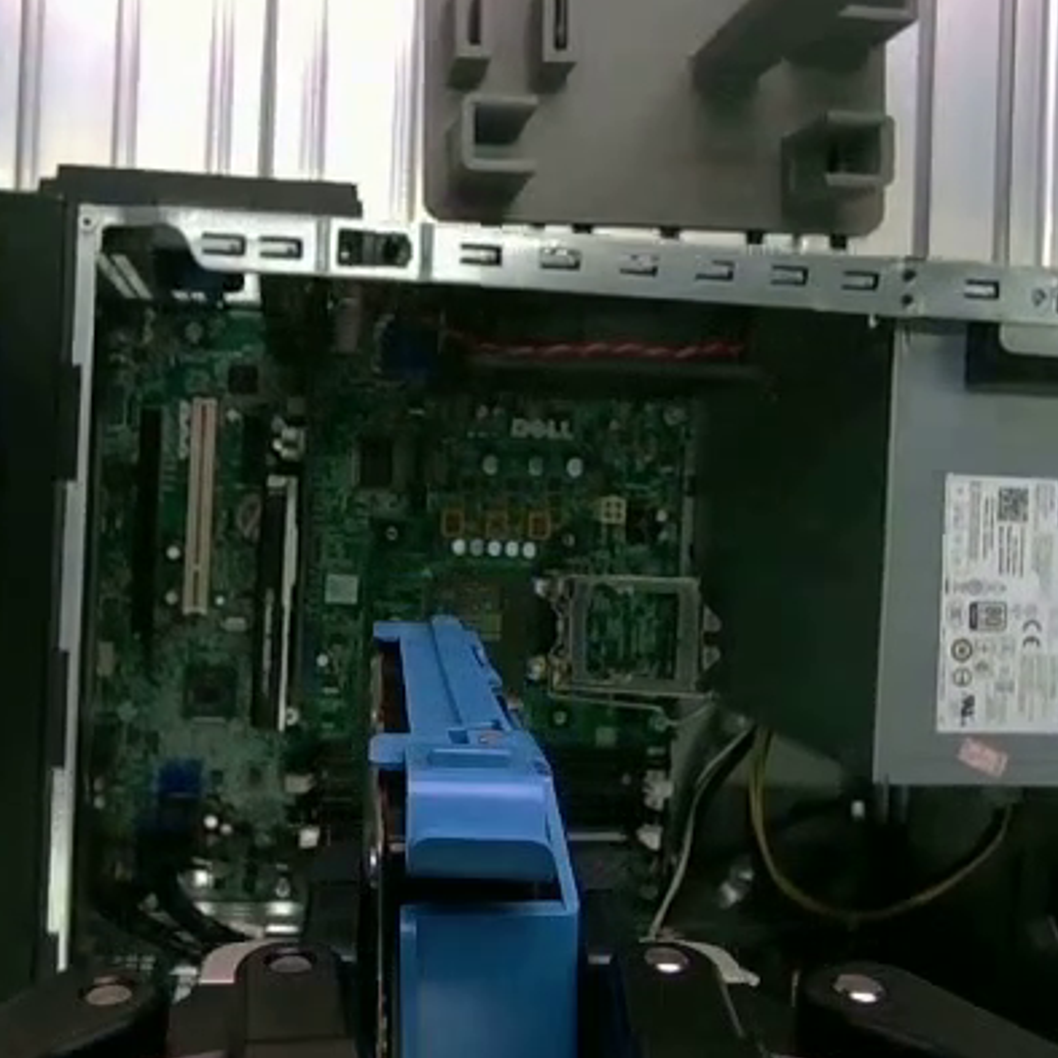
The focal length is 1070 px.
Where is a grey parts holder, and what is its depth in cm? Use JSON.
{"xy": [667, 6], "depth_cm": 46.3}
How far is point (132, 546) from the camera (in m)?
0.429
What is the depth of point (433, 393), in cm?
44.5
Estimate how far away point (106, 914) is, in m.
0.408
